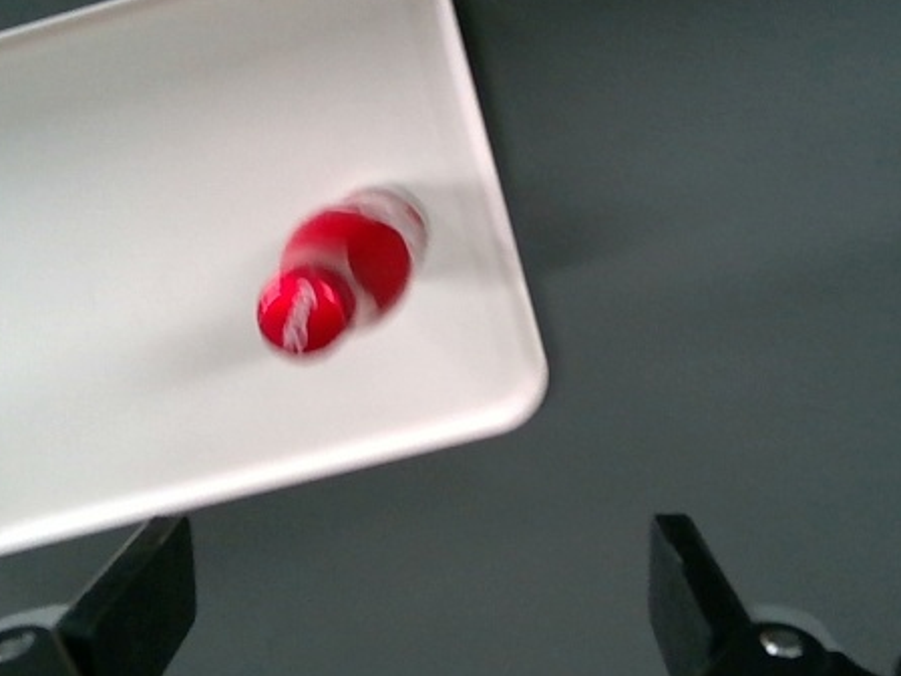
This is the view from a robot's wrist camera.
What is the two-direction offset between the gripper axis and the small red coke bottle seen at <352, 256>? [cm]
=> Left 3cm / up 4cm
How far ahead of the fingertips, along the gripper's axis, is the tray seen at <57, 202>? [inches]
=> 10in
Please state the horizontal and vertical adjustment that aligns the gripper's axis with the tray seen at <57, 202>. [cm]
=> Left 20cm / up 5cm
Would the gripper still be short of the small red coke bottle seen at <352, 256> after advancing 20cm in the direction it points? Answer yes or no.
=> No
